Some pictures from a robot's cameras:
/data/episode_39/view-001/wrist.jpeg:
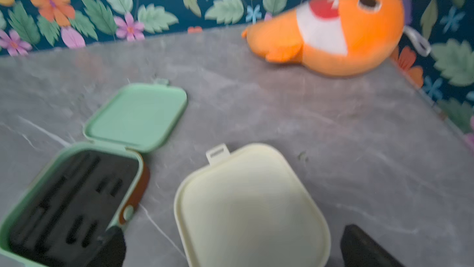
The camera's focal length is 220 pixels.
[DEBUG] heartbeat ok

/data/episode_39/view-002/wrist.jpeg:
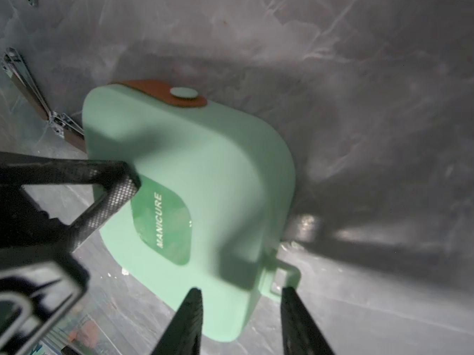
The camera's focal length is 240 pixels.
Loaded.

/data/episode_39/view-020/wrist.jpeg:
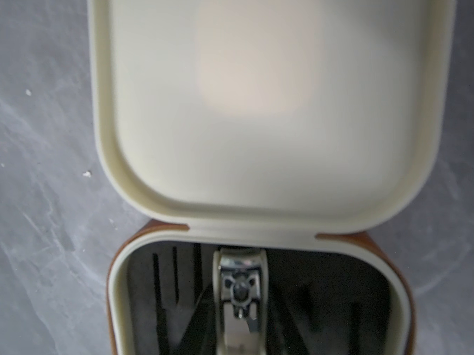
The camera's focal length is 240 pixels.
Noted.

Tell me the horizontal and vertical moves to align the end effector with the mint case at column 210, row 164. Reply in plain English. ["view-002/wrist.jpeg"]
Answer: 7 mm to the left and 52 mm up.
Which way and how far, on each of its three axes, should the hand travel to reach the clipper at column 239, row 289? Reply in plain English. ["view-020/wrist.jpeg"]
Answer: 3 mm to the right, 21 mm up and 10 mm back to reach the clipper at column 239, row 289.
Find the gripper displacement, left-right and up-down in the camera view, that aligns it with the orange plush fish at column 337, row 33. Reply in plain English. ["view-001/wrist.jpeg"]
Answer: Correction is 125 mm to the right and 53 mm up.
